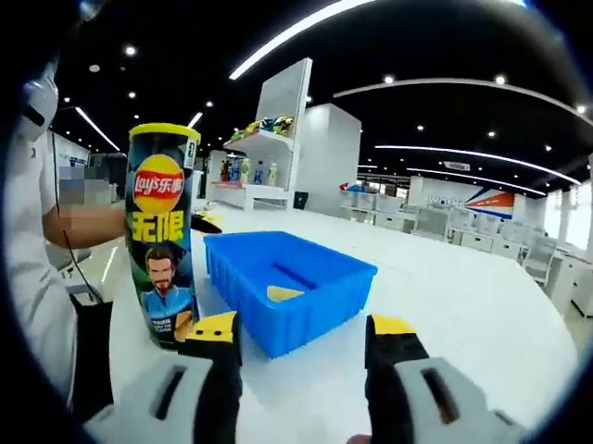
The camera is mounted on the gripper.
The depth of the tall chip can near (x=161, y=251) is 4.6 in.
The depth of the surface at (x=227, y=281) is 8.5 in.
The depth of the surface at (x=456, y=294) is 11.6 in.
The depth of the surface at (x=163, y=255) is 4.6 in.
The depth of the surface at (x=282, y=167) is 55.0 in.
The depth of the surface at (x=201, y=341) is 2.6 in.
